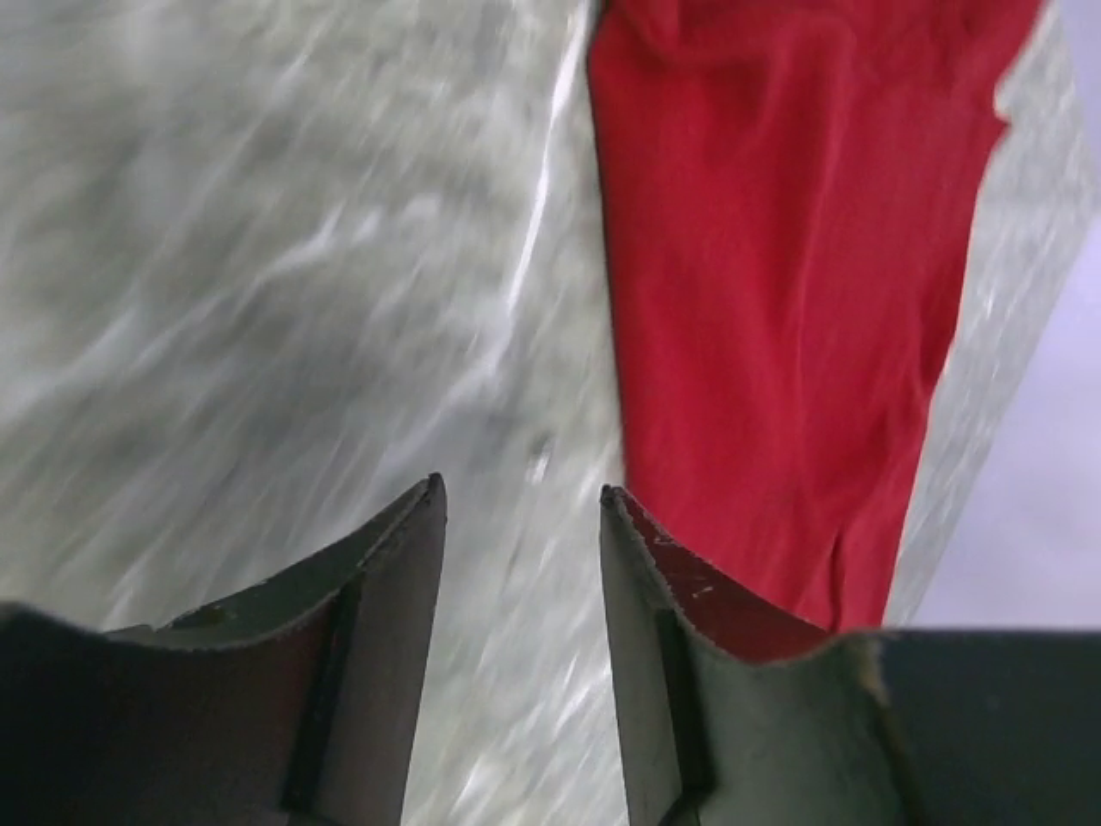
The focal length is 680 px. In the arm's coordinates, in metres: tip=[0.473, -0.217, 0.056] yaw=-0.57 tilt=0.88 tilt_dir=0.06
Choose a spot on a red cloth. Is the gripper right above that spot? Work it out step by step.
Red cloth: at (797, 147)
Spot straight below the gripper: (427, 445)
Offset right in the picture ≈ 0.124 m
Offset up in the picture ≈ 0.070 m
Picture right, in the arm's axes = (cos(yaw), sin(yaw)) = (cos(-0.57), sin(-0.57)) = (0.842, -0.540)
Picture up, in the arm's axes = (-sin(yaw), cos(yaw)) = (0.540, 0.842)
Move = offset right × picture right + offset up × picture up = 0.124 × (0.842, -0.540) + 0.070 × (0.540, 0.842) = (0.142, -0.008) m
Goal = tip + move = (0.473, -0.217) + (0.142, -0.008) = (0.615, -0.225) m
Distance to move = √(0.142² + (-0.008)²) = 0.142 m
Lined up (within 0.02 m)? 0.142 ≥ 0.02, so no
